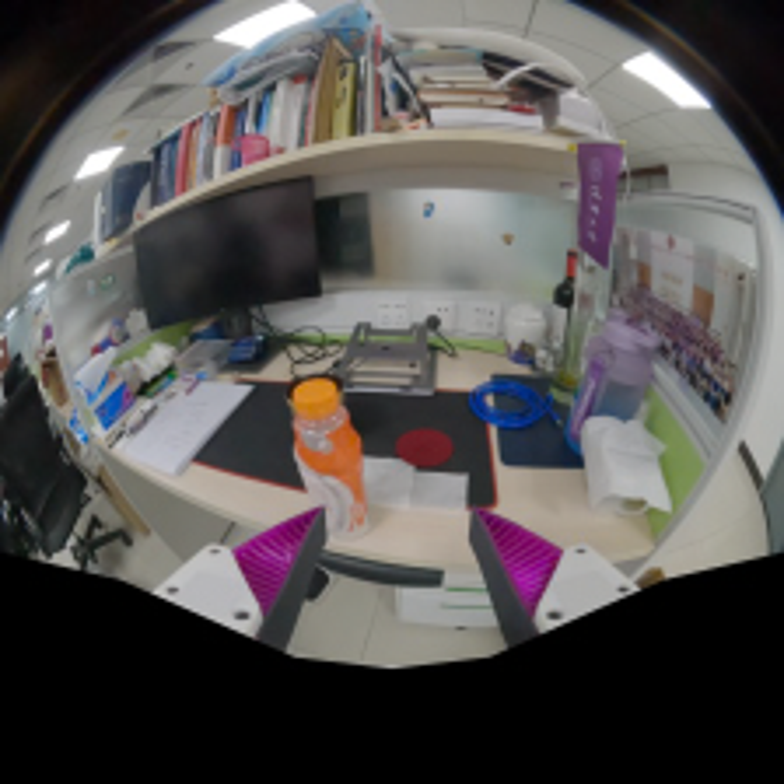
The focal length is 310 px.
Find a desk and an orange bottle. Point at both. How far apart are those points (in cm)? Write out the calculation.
Desk: pixel (421, 526), depth ~ 36.1 cm
Orange bottle: pixel (327, 449), depth ~ 27.0 cm
Offset in the image plane ~ 15.3 cm
Depth offset = 36.1 - 27.0 = 9.1 cm
Straight-line distance = sqrt(offset in the image plane**2 + depth offset**2) = sqrt(15.3**2 + 9.1**2) = 17.8 cm
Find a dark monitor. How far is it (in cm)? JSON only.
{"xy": [232, 253], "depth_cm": 62.3}
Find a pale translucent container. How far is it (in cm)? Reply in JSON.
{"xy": [621, 362], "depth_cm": 30.3}
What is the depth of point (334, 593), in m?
1.059
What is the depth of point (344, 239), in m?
0.699
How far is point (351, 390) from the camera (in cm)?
61.4
